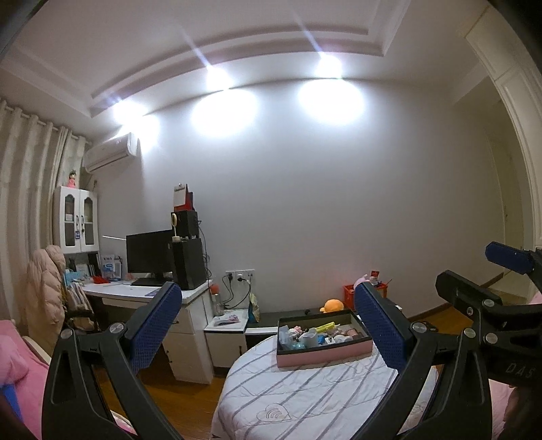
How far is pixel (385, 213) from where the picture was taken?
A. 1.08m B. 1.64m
B. 1.64m
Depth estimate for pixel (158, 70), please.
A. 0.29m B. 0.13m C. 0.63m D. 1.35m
D. 1.35m
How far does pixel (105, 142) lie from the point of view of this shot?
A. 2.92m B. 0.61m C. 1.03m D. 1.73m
D. 1.73m
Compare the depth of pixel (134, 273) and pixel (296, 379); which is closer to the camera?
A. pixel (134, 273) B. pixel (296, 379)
B. pixel (296, 379)
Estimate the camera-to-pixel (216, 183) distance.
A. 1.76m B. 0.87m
A. 1.76m
